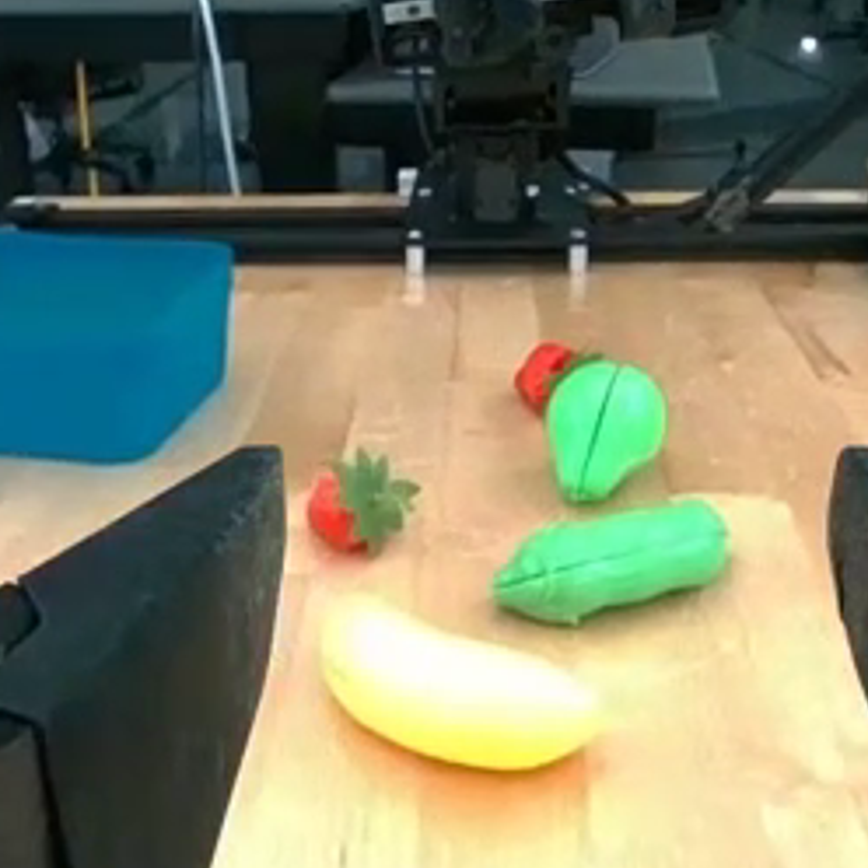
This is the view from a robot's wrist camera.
How much length does the banana at (463, 698) have? Reply in plain English.
=> My estimate is 86 mm.
How far should the jaws open to grab the strawberry at (362, 498)? Reply in plain English.
=> Maybe 36 mm.
hey which is further back, the banana at (463, 698) or the strawberry at (362, 498)
Reply in plain English.
=> That would be the strawberry.
Set the gripper width for the banana at (463, 698): how wide is it? Reply in plain English.
=> roughly 34 mm
